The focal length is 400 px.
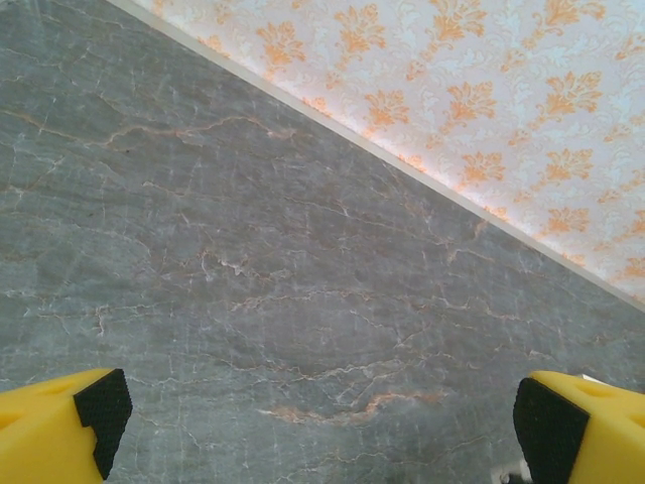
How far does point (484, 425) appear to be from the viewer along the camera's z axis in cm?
37.3

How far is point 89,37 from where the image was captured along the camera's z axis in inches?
15.30

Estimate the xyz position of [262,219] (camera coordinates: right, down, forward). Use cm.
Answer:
(-5.2, -2.2, 37.5)

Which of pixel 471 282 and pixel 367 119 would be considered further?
pixel 367 119

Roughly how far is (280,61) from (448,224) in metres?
0.277

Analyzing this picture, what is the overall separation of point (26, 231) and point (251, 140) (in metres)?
0.214

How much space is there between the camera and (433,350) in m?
0.387

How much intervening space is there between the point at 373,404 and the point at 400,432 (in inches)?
1.28

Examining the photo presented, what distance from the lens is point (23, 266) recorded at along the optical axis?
0.278 metres

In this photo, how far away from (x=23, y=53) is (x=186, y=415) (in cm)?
34.6

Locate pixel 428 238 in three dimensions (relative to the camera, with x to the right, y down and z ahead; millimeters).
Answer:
(127, -5, 454)

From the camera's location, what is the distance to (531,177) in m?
0.487

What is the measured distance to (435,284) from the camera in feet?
1.400

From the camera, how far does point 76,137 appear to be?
0.337 m

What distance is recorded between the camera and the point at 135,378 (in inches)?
10.83

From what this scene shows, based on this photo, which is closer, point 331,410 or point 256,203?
point 331,410

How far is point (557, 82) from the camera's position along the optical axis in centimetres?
39.3

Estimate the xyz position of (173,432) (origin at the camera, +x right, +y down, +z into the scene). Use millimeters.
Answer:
(-99, 130, 270)

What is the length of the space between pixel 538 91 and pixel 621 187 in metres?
0.168

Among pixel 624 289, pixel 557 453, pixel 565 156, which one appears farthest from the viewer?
pixel 624 289

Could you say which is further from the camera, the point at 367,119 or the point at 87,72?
the point at 367,119

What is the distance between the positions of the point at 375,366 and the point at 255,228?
6.53 inches

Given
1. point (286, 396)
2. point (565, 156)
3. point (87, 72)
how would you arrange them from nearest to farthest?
point (286, 396)
point (87, 72)
point (565, 156)
